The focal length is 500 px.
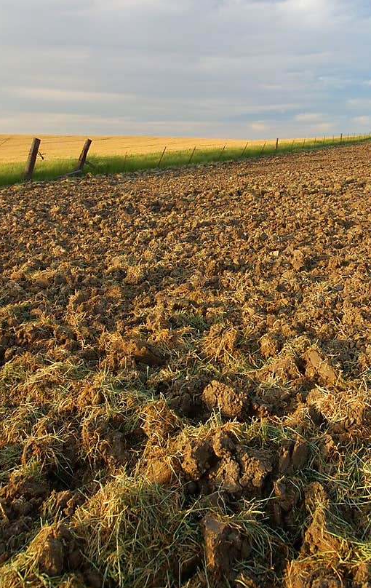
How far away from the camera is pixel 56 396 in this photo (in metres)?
4.21

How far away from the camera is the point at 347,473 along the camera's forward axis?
3337 millimetres

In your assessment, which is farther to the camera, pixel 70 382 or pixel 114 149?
pixel 114 149

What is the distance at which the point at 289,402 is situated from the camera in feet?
13.4

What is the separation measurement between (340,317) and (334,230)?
413 cm

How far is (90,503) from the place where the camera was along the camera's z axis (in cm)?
320

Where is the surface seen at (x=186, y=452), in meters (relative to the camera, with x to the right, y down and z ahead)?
(0.01, 1.04, 3.40)

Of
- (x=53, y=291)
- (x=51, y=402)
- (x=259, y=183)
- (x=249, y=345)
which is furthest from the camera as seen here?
(x=259, y=183)

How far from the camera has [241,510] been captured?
10.2 feet

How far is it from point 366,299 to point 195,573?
392 cm

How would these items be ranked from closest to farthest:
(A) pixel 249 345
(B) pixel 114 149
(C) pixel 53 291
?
(A) pixel 249 345 < (C) pixel 53 291 < (B) pixel 114 149

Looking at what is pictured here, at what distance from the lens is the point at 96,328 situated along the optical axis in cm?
540

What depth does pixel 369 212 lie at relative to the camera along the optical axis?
10717 millimetres

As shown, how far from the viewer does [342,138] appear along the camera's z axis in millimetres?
52760

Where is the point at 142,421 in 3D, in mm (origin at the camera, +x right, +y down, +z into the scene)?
(-321, 966, 3899)

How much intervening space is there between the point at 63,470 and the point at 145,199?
31.3ft

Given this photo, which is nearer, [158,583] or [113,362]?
[158,583]

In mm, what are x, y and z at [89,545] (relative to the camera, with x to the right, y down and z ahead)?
(-543, 1418, 2951)

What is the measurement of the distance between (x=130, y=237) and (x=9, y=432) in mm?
5531

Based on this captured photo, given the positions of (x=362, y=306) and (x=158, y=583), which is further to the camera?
(x=362, y=306)

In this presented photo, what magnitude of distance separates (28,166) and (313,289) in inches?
492

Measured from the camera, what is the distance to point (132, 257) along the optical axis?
7713 mm

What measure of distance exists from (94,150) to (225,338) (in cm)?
3825
